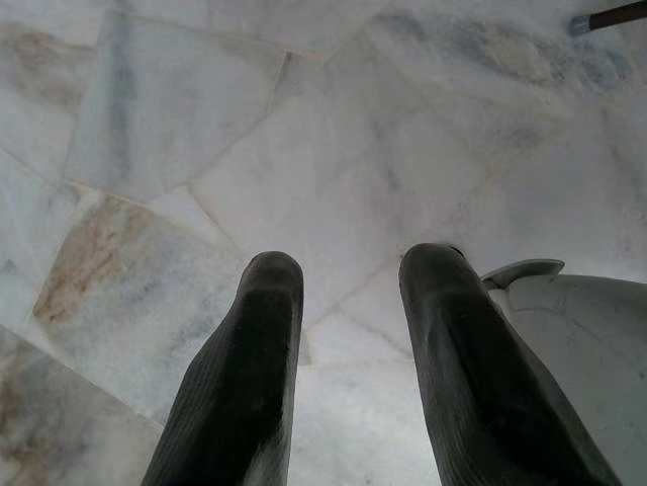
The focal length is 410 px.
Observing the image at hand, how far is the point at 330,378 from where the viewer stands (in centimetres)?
67.6

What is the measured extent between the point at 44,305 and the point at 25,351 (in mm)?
97

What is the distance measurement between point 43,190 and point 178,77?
32.9 cm

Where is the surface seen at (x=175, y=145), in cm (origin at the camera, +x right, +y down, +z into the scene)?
(-26.3, -16.6, 72.3)

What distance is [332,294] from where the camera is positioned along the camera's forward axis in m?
0.675

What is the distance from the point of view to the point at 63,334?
0.760 m

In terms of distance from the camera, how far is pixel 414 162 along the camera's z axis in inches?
25.84

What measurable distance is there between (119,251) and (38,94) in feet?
1.109

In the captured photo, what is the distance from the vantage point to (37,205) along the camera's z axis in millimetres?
770

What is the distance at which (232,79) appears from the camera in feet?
2.318

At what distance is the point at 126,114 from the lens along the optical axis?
74.1 centimetres

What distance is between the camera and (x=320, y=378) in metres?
0.679

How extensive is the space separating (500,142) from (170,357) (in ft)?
2.133

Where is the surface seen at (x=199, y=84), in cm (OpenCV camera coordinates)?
(-21.9, -26.9, 71.7)

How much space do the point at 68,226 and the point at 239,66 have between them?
0.423 m

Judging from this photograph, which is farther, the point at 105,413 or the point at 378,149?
the point at 105,413

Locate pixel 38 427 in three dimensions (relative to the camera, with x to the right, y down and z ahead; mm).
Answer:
(-533, 345, 771)

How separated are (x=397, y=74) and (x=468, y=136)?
5.87 inches

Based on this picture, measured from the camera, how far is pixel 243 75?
0.703m
